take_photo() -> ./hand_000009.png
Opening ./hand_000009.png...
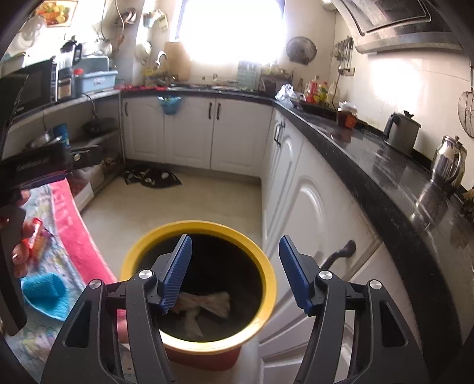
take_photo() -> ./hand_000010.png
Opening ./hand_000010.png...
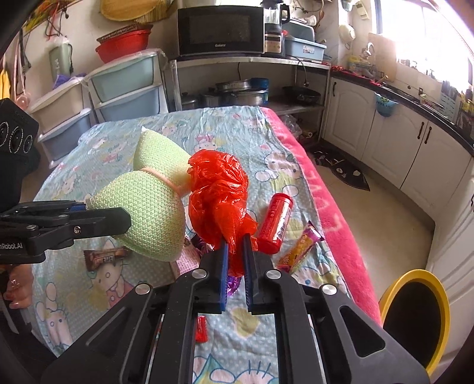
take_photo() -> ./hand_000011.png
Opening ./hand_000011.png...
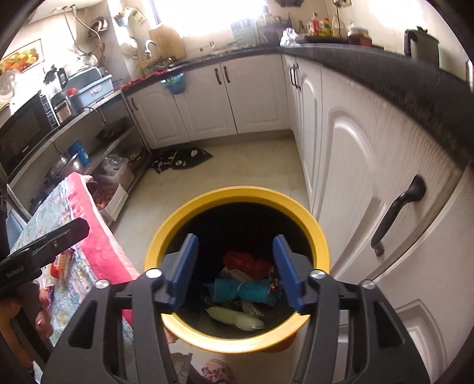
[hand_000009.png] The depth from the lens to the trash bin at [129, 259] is 26.7 cm.
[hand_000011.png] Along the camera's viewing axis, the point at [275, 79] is 101.4 cm out.
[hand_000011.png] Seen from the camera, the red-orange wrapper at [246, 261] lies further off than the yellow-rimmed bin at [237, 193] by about 7.5 cm.
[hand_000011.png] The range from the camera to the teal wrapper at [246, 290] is 36.5 cm.
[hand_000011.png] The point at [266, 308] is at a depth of 36.1 cm.
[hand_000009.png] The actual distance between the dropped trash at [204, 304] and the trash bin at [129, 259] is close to 24.2 cm.
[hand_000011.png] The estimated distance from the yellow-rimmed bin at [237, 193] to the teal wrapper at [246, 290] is 21.9 cm.
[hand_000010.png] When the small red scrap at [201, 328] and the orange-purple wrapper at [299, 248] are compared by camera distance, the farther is the orange-purple wrapper.
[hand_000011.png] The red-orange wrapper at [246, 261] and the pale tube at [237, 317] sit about 13.5 cm from each other.
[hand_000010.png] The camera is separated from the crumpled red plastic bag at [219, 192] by 12.9 cm.
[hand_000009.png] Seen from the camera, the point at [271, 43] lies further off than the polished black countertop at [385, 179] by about 118.2 cm.
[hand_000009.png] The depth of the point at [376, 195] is 13.0 cm.
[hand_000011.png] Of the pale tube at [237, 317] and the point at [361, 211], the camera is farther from the pale tube at [237, 317].
